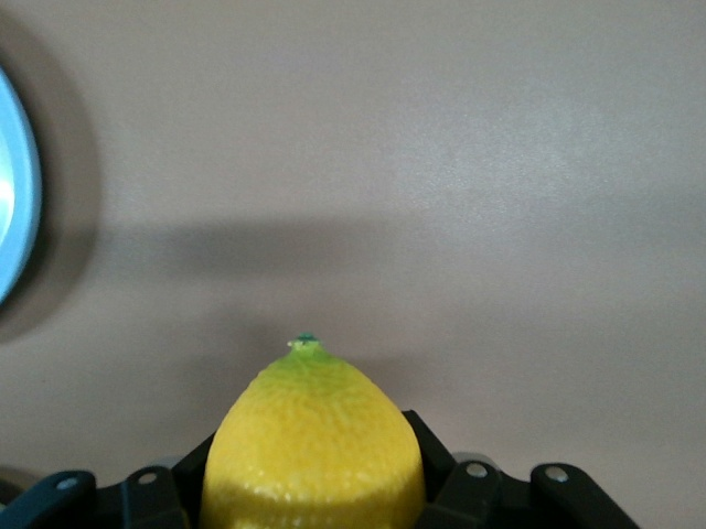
- What depth does the camera see the spot at 665,260 at? Use centimeters. Roughly is fine.
- The depth of the spot at 665,260 is 22 centimeters.
- Tell me how far into the scene the spot at 276,345 sits, measured from the camera. Use centimeters. Roughly is fine.
- The range from the camera to the spot at 276,345 is 24 centimeters.
- Estimate the real-world distance between the spot at 548,125 and the spot at 107,195. Use centimeters. Roughly is fine.
- The 3D distance between the spot at 548,125 and the spot at 107,195 comes to 23 centimeters.
